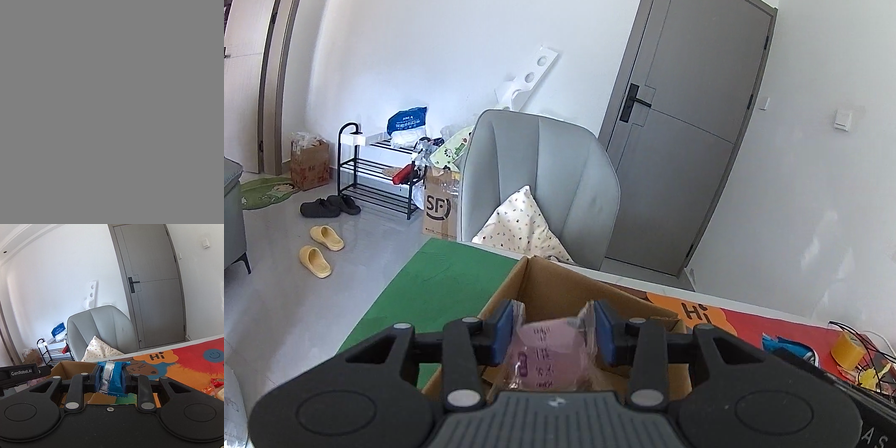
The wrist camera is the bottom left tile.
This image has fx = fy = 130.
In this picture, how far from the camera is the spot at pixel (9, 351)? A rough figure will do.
approximately 2.1 m

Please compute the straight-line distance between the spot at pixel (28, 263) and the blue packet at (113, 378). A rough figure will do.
approximately 2.5 m

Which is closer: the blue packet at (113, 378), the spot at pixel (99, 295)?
the blue packet at (113, 378)

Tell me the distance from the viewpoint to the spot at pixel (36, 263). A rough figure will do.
approximately 1.7 m

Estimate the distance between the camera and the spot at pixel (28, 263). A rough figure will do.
approximately 1.7 m

